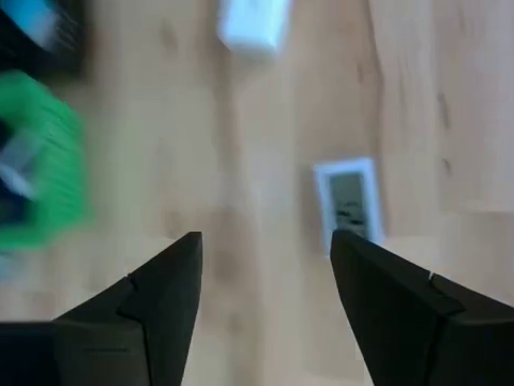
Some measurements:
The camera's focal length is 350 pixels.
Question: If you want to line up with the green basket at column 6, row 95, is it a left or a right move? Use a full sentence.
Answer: Aligning the TCP with the green basket at column 6, row 95 requires a shift to the left.

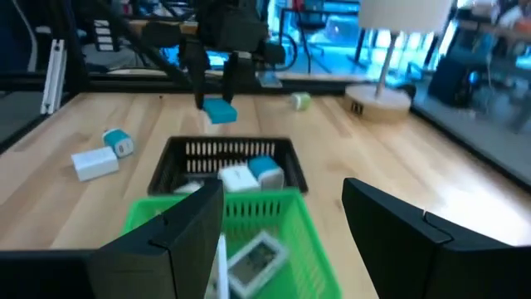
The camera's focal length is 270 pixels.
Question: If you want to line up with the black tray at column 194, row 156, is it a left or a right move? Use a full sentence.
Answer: Aligning the TCP with the black tray at column 194, row 156 requires a shift to the left.

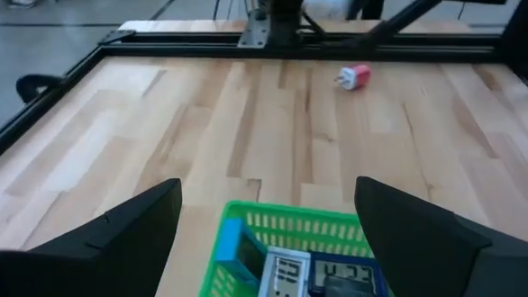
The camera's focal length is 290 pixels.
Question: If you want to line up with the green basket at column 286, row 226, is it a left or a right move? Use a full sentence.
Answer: Aligning the TCP with the green basket at column 286, row 226 requires a shift to the right.

